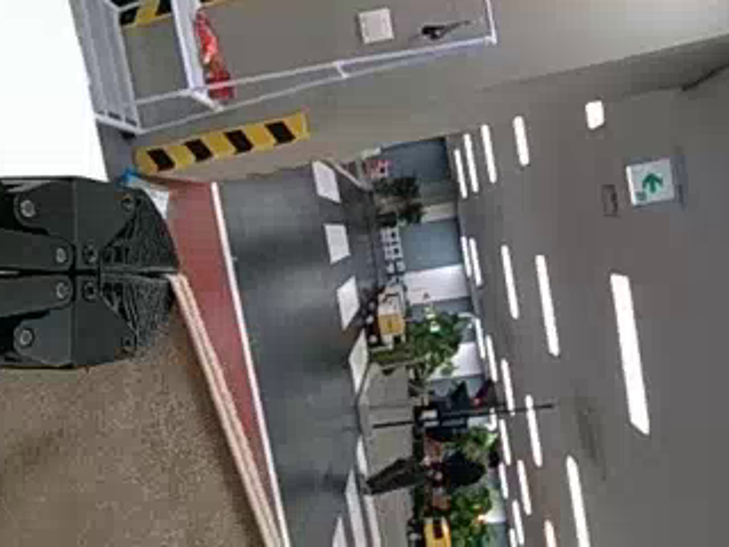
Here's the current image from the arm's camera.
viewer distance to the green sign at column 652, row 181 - 9.2 feet.
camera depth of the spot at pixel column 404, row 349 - 29.6 feet.
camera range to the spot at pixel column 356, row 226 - 33.6 feet.
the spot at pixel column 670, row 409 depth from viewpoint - 11.3 feet.
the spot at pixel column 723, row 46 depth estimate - 6.5 feet.
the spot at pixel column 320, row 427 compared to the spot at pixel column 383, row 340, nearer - The spot at pixel column 320, row 427.
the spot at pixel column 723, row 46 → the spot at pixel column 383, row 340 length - 24.4 feet.
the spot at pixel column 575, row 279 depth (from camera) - 16.8 feet.
